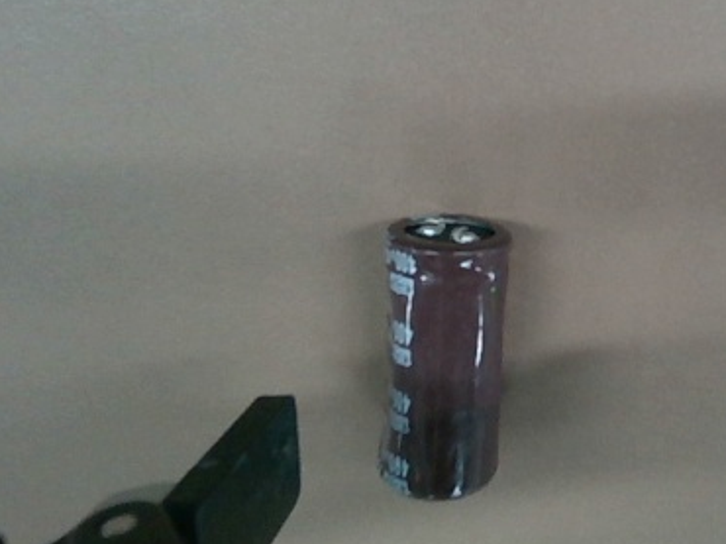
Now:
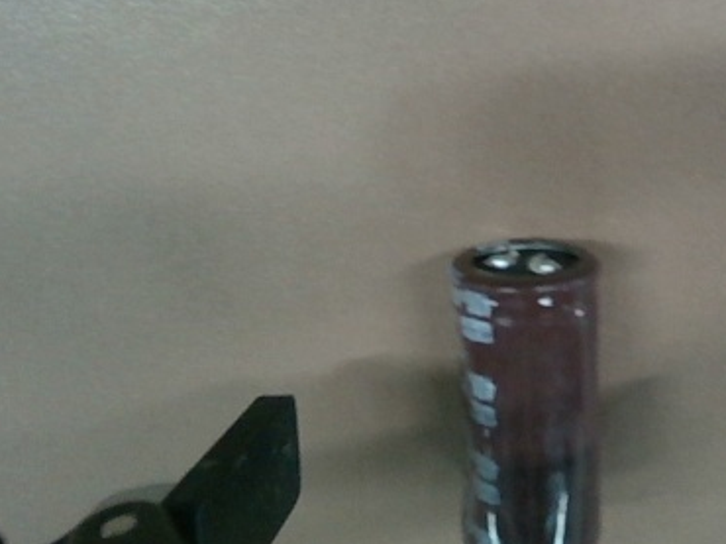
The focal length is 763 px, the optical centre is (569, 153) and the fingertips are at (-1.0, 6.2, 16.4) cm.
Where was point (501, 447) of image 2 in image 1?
[414, 384]
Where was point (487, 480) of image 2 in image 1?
[401, 412]
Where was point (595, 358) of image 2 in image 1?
[502, 319]
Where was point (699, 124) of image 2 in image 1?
[611, 130]
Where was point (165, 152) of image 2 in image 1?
[149, 114]
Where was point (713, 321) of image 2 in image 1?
[611, 301]
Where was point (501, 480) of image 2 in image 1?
[412, 412]
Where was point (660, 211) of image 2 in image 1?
[571, 200]
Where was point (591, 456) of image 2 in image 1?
[492, 401]
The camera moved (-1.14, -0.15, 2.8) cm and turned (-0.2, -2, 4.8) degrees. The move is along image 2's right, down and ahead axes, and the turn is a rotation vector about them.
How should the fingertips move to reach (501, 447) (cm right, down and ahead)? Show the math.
Match in image 1: (414, 384)
Lens distortion: small
Without the rotation = (414, 384) rotated by (0.2, 2, -4.8) degrees = (461, 391)
Parallax in y = 391 - 447 = -56 px
Pixels from centre = 391 - 153 = 238 px
Depth = (focal length * move down - pixels from centre * move ahead) / parallax = (763 * (-0.15) - 238 * 2.8) / (-56) = (-114.45 - 666.4) / (-56) = -780.85 / (-56) = 13.9 cm
Right of the camera = (x - centre x) * depth / focal length = (501 - 569) * 13.9 / 763 = -1.2 cm
Down from the camera = (y - centre y) * depth / focal length = (447 - 153) * 13.9 / 763 = 5.4 cm
Offset = (right, down, depth) - fingertips = (-1.2, 5.4, 13.9) - (-1.0, 6.2, 16.4) = (-0.2, -0.8, -2.5) cm
Is that point where the fingertips would close? maybe
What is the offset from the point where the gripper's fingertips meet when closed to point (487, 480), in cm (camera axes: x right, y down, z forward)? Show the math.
Match in image 1: (401, 412)
Lens distortion: small
Without the rotation = (401, 412) rotated by (0.2, 2, -4.8) degrees = (451, 419)
Parallax in y = 419 - 480 = -61 px
Pixels from centre = 419 - 153 = 266 px
Depth = (focal length * move down - pixels from centre * move ahead) / parallax = (763 * (-0.15) - 266 * 2.8) / (-61) = (-114.45 - 744.8) / (-61) = -859.25 / (-61) = 14.1 cm
Right of the camera = (x - centre x) * depth / focal length = (487 - 569) * 14.1 / 763 = -1.5 cm
Down from the camera = (y - centre y) * depth / focal length = (480 - 153) * 14.1 / 763 = 6.0 cm
Offset = (right, down, depth) - fingertips = (-1.5, 6.0, 14.1) - (-1.0, 6.2, 16.4) = (-0.5, -0.2, -2.3) cm
Is that point where the fingertips would close? yes
